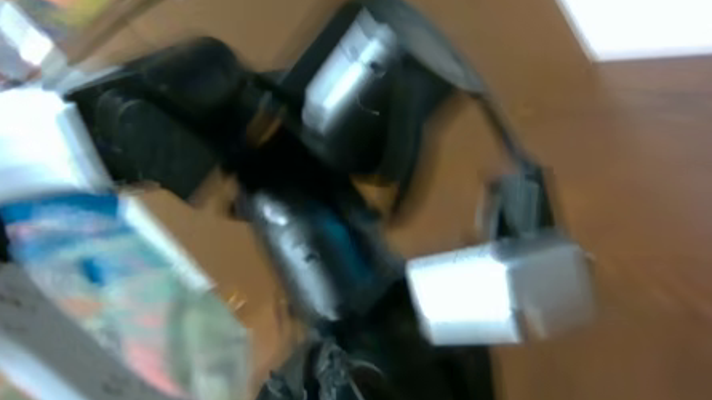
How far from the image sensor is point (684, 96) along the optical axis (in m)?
0.693

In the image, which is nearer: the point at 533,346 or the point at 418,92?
the point at 418,92

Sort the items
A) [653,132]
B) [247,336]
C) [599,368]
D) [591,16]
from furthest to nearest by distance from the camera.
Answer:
[247,336], [591,16], [653,132], [599,368]

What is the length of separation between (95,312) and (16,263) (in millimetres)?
668

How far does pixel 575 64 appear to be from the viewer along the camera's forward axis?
3.279ft

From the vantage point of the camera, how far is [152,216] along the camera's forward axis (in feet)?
3.028

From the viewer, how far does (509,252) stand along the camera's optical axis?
156 mm

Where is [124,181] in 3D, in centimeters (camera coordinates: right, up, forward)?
(-10.9, 0.9, 23.4)

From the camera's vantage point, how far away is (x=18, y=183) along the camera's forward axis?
0.834 ft

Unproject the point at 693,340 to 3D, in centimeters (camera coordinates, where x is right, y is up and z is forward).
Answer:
(24.5, -10.3, 40.4)

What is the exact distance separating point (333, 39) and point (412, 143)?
0.174 ft

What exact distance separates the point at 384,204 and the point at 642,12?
0.759 m

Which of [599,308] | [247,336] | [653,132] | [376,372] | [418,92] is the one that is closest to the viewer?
[376,372]

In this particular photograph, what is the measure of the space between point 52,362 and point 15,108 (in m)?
0.203

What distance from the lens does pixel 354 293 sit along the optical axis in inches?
8.40

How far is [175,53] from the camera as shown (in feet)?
0.776

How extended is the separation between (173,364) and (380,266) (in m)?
0.920

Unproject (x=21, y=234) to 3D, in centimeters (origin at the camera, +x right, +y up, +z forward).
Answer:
(-62.1, -6.3, 89.2)

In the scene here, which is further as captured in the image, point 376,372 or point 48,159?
point 48,159

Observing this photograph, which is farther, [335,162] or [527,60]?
[527,60]

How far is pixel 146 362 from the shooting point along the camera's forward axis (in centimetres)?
99.4

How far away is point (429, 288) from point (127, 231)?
0.879 meters

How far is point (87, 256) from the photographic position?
92.4 cm
